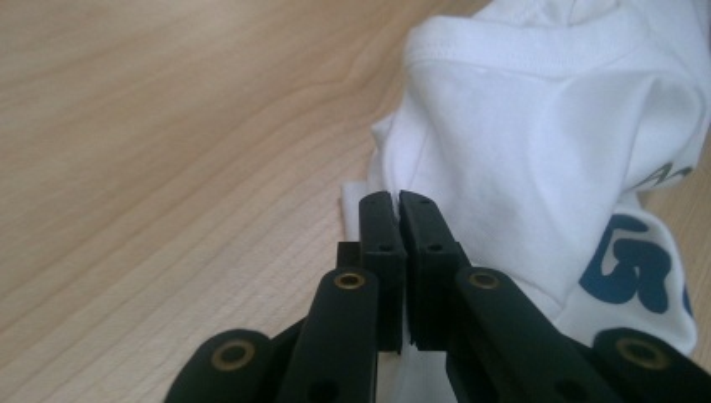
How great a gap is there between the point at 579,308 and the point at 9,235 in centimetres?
22.0

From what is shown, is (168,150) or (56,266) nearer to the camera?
(56,266)

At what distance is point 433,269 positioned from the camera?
0.076 metres

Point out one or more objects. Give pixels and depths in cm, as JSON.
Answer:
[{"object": "T-shirt", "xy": [537, 133], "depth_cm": 13.3}]

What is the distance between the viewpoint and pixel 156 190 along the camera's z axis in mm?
151

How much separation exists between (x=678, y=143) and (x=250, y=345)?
0.170 metres

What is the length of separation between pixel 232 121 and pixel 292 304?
0.294 feet

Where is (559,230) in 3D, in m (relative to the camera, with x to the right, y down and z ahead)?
(0.064, 0.009, 0.115)

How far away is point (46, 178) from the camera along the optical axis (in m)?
0.147

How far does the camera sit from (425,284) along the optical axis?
0.077 meters

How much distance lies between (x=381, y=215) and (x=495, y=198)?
4.7 centimetres

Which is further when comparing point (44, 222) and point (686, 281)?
point (686, 281)

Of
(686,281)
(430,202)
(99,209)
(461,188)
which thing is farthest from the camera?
(686,281)

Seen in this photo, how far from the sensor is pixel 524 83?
0.149 m

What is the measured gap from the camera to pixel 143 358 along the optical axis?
0.411 ft

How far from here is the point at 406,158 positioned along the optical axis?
0.132m

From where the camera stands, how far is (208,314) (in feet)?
0.439

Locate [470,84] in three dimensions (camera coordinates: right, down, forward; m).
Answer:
(0.046, -0.047, 0.145)
